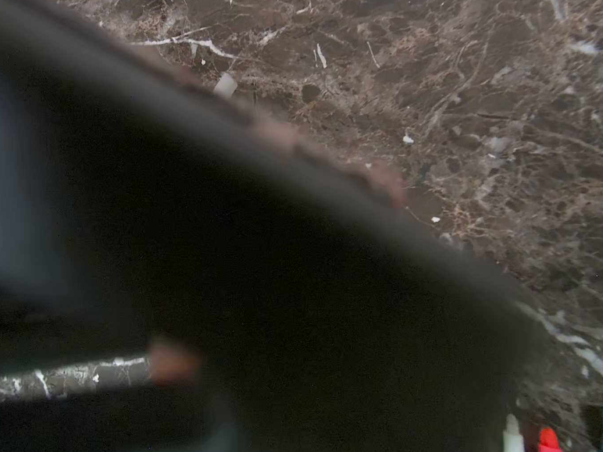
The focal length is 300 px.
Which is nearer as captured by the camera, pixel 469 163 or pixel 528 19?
pixel 469 163

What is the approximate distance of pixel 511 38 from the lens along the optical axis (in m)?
0.230

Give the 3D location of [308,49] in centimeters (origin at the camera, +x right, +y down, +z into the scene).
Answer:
(0.4, -14.5, 26.3)

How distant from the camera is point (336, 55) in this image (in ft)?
0.838

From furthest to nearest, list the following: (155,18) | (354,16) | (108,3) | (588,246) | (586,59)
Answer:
(108,3)
(155,18)
(354,16)
(586,59)
(588,246)

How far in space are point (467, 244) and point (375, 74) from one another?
13.5cm

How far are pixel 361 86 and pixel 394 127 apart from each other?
4.3 centimetres

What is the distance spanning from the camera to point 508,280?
0.621 feet

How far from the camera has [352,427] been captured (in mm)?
50

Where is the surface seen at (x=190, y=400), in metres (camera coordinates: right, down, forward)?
(-0.017, 0.024, 0.043)

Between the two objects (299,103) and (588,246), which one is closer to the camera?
(588,246)

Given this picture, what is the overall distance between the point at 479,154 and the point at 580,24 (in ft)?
0.350

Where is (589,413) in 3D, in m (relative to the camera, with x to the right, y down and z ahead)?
(0.136, 0.083, 0.168)

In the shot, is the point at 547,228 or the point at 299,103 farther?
the point at 299,103

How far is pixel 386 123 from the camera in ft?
0.754

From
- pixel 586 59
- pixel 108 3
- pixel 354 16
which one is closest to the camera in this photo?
pixel 586 59

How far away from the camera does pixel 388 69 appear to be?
0.794 ft

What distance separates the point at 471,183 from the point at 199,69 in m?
0.253

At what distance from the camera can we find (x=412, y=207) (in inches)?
8.28

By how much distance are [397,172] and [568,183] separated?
0.091 meters

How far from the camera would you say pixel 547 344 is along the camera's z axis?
17.8cm

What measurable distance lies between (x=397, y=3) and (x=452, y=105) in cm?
10.3

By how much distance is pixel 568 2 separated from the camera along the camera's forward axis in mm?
230
